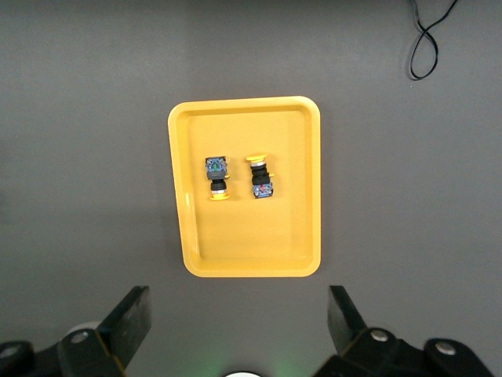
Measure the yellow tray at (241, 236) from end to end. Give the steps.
True span ≈ 33.5 cm
Opposite edges: (243, 99), (246, 275)
Span in pixels = √((246 − 243)² + (275 − 99)²) = 176 px
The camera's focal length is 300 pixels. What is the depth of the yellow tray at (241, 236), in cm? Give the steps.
Depth = focal length × true span ÷ span in pixels = 300 × 33.5 ÷ 176 = 57.1 cm
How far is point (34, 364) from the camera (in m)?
0.10
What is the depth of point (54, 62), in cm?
56.4
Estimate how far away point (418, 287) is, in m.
0.60
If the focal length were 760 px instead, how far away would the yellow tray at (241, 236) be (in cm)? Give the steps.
Depth = focal length × true span ÷ span in pixels = 760 × 33.5 ÷ 176 = 144.7 cm
